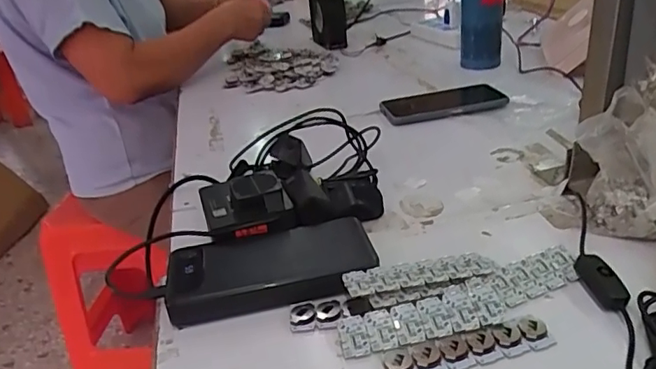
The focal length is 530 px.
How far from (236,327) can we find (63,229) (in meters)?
0.897

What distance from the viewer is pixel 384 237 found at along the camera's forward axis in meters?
0.460

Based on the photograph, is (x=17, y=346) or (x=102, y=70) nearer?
(x=102, y=70)

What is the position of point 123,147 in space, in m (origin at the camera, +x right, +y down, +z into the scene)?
(-0.381, -0.070, 0.999)

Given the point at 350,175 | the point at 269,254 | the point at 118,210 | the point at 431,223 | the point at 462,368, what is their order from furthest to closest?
the point at 118,210, the point at 350,175, the point at 431,223, the point at 269,254, the point at 462,368

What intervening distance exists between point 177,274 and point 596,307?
297 millimetres

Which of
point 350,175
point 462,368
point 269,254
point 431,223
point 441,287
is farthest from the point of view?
point 350,175

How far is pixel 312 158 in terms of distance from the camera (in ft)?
1.823

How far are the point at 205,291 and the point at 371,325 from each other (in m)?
0.120

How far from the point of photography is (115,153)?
3.288ft

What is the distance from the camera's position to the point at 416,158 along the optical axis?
605 mm

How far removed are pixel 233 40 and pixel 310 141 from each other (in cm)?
56.9

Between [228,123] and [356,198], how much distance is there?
0.538 meters

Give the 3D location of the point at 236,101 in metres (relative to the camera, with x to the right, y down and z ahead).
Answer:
(-0.158, -0.142, 0.920)

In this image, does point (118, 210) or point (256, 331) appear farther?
point (118, 210)

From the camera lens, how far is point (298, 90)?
903 millimetres

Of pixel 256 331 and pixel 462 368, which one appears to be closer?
pixel 462 368

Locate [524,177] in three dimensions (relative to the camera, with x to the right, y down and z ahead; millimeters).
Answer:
(202, -7, 543)

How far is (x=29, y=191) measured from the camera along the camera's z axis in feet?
8.347

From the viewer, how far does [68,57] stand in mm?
889

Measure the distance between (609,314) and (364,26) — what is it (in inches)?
44.84

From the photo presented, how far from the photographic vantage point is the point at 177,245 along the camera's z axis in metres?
0.433

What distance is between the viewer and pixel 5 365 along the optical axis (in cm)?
157.2
